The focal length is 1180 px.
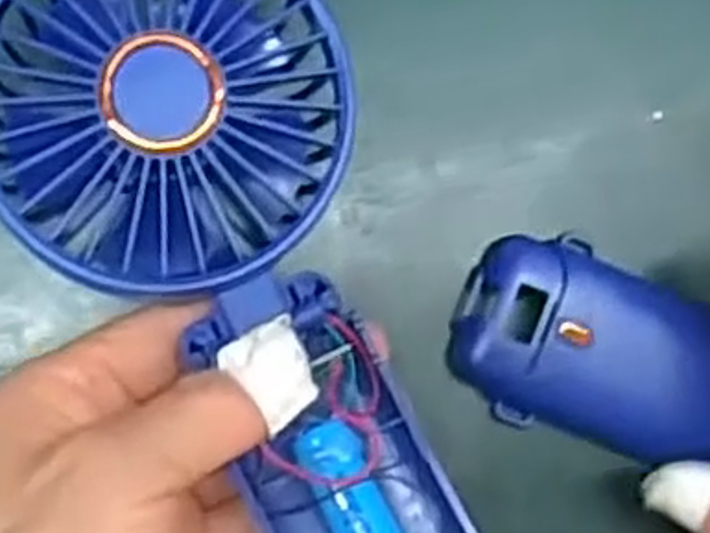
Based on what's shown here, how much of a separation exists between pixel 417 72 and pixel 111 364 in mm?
115

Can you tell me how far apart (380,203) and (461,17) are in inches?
2.13

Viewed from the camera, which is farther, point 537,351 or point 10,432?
point 537,351

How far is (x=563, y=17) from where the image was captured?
319 mm

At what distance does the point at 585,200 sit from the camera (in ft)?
1.066

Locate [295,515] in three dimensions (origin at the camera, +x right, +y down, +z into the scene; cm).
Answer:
(-1.4, 5.8, 27.0)

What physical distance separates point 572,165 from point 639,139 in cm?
2.0

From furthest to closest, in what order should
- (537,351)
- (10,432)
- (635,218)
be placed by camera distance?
1. (635,218)
2. (537,351)
3. (10,432)

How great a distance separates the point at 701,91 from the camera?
328 mm

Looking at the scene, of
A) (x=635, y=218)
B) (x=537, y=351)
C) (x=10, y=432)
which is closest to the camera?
(x=10, y=432)

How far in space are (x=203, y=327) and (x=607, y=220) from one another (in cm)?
11.9

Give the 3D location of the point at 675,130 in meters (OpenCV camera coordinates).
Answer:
(0.087, -0.037, 0.327)

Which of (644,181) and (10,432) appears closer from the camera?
(10,432)

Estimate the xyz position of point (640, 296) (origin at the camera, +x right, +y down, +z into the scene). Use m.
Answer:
(0.073, 0.008, 0.306)

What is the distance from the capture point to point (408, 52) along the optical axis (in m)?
0.316

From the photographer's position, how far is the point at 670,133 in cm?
32.6

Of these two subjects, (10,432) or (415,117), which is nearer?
(10,432)

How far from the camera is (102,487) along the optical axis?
224mm

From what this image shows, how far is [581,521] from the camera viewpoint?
0.320 metres

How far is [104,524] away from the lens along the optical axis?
0.221 meters

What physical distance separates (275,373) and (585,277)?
9.0cm

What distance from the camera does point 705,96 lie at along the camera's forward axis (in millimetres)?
328

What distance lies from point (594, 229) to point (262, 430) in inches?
4.79
